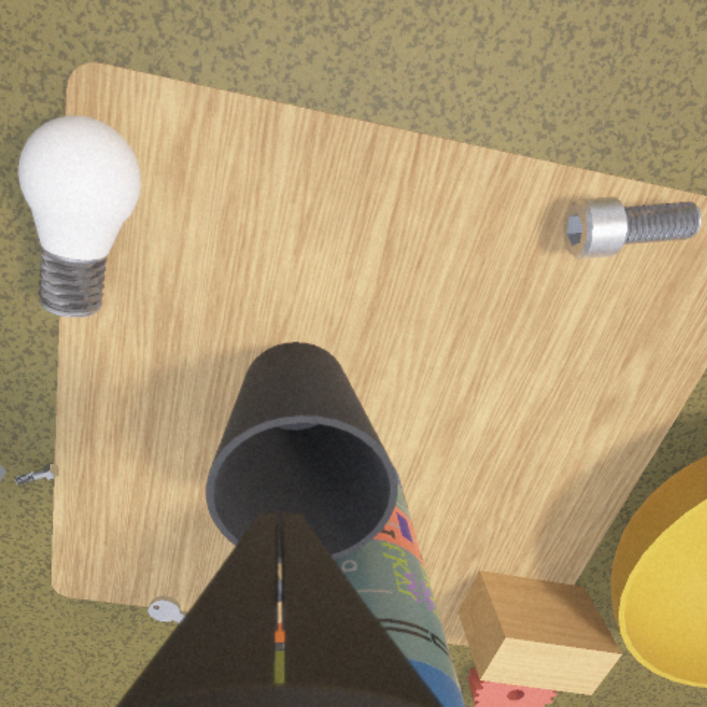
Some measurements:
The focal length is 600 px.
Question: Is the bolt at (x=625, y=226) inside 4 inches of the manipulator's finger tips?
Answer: No.

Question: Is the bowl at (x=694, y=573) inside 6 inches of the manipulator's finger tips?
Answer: No.

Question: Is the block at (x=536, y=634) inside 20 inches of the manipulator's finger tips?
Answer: Yes.

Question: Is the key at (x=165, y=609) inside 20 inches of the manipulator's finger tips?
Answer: Yes.

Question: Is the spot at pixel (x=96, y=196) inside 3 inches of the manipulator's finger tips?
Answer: No.

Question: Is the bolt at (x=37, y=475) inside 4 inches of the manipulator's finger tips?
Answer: No.

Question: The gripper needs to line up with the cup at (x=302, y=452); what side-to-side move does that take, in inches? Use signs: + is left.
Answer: -0.4

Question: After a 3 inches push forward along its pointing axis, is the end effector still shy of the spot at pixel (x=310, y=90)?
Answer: Yes.

